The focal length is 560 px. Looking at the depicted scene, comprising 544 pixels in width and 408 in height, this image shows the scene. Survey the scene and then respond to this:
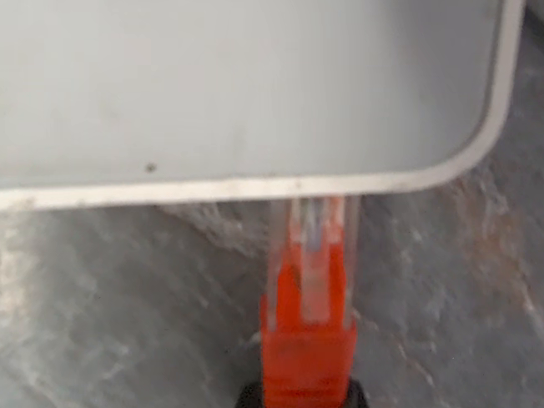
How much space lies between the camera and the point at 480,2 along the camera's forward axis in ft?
0.194

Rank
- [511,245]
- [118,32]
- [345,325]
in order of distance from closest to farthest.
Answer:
[118,32] < [345,325] < [511,245]

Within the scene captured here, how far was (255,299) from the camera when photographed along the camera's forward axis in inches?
3.88

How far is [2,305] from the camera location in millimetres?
91

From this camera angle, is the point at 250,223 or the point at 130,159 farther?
the point at 250,223

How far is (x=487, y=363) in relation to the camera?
0.372 feet

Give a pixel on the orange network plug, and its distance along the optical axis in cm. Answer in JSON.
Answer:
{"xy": [307, 305], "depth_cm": 8.2}

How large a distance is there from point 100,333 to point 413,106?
6.2 centimetres

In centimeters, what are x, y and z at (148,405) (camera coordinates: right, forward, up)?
(-2.1, 10.4, -3.1)

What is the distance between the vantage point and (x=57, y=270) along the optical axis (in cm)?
9.0

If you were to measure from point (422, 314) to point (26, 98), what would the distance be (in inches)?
3.03

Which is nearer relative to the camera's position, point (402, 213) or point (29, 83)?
point (29, 83)

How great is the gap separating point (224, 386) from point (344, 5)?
0.070 metres

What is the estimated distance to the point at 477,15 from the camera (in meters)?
0.060

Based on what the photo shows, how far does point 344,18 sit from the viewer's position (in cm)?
5.8

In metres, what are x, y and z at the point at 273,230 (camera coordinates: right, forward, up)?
(0.000, 0.088, -0.003)

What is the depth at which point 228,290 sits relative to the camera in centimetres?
9.7

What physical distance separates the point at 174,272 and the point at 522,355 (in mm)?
69
